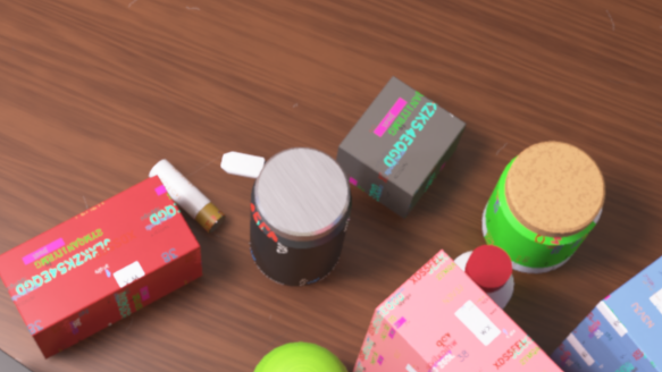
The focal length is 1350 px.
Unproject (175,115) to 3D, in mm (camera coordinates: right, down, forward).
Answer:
(-122, -56, 1058)

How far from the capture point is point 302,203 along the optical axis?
91.3cm

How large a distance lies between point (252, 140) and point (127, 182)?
0.338ft

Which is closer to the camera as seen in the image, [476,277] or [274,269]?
[476,277]

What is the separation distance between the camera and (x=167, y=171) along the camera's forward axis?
40.22 inches

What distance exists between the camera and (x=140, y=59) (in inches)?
42.25

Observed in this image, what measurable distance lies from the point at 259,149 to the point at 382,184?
10.7 cm

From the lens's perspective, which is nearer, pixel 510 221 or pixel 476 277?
pixel 476 277

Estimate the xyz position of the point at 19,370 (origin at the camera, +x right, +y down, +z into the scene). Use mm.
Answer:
(-211, 125, 906)

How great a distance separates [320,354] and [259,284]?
99 mm

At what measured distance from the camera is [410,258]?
102.9cm

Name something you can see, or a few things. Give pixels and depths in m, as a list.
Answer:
- box (100, 265): 0.936 m
- jar (544, 205): 0.950 m

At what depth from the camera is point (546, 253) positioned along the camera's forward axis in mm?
980

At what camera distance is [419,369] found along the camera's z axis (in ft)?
2.71

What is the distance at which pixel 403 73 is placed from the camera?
3.556ft

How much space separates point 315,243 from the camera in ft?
3.03

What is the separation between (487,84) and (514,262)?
15.6cm
